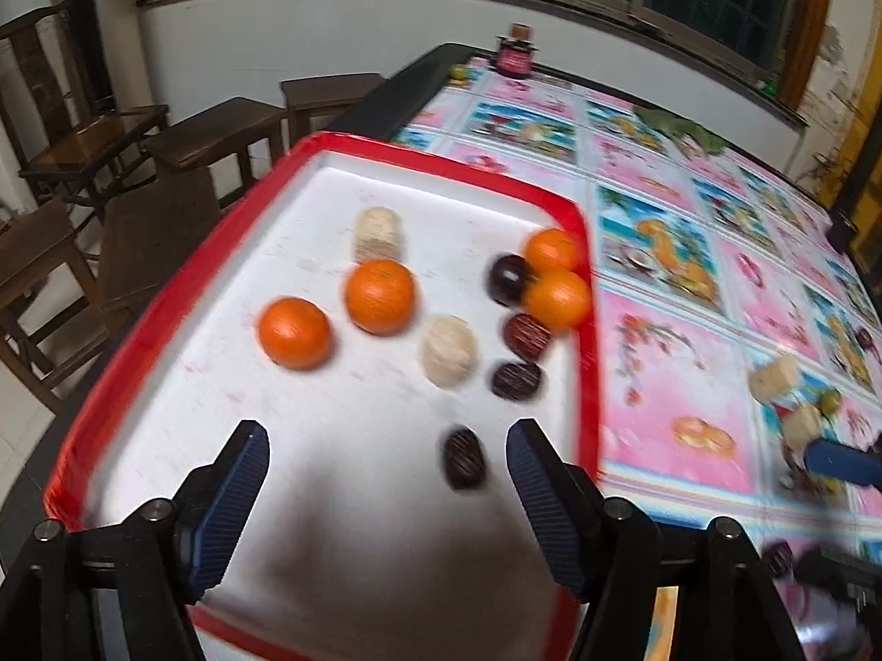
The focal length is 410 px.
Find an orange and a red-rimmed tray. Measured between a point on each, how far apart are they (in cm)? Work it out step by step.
Orange: at (379, 290), depth ≈ 19.1 cm
Red-rimmed tray: at (372, 575), depth ≈ 13.8 cm
Offset across the image ≈ 11.2 cm
Depth offset = 19.1 - 13.8 = 5.3 cm
Total distance = √(offset across the image² + depth offset²) = √(11.2² + 5.3²) = 12.4 cm
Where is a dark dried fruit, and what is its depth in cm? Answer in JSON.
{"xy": [461, 453], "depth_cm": 15.8}
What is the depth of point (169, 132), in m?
1.01
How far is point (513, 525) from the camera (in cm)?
15.4
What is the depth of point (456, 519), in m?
0.15
